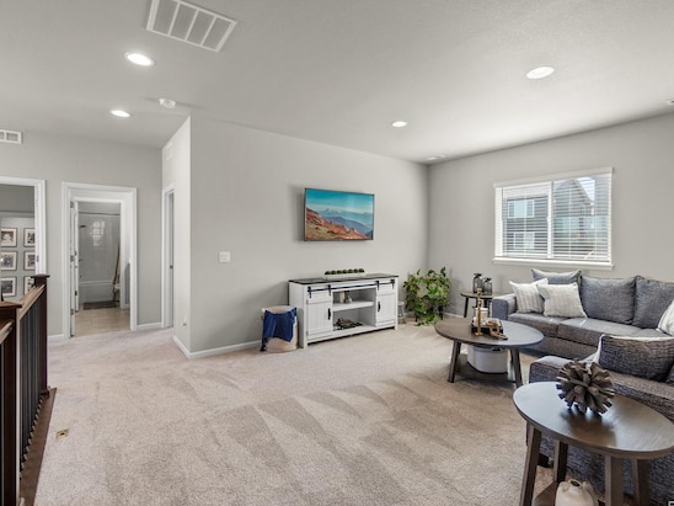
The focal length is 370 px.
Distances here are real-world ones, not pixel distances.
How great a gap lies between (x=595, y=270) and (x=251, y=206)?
4.28 metres

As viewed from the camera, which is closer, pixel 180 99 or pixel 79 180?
pixel 180 99

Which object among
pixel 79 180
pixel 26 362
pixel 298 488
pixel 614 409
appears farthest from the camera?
pixel 79 180

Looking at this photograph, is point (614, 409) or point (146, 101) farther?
point (146, 101)

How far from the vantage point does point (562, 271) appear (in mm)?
4713

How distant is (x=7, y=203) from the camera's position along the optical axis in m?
6.90

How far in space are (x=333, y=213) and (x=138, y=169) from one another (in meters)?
2.86

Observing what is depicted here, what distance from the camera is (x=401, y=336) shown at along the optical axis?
500cm

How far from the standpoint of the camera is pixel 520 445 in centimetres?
233

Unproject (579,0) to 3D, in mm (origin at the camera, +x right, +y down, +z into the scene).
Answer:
(1382, -1431, 2051)

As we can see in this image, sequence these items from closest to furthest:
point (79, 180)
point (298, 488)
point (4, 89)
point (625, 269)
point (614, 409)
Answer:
1. point (614, 409)
2. point (298, 488)
3. point (4, 89)
4. point (625, 269)
5. point (79, 180)

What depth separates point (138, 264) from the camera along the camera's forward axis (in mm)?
5467

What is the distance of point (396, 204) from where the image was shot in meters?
6.09

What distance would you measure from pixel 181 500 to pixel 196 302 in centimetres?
253

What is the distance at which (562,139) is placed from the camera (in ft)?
15.4

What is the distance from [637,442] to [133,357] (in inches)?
175

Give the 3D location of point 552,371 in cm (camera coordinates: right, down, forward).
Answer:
(125, 68, 209)

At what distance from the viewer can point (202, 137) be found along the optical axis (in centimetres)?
422

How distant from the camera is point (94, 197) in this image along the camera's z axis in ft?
23.0

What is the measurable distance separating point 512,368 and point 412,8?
3.18 m

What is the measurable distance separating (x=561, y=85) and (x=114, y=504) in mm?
4273

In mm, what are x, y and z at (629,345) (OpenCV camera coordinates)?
(1524, 481, 1860)
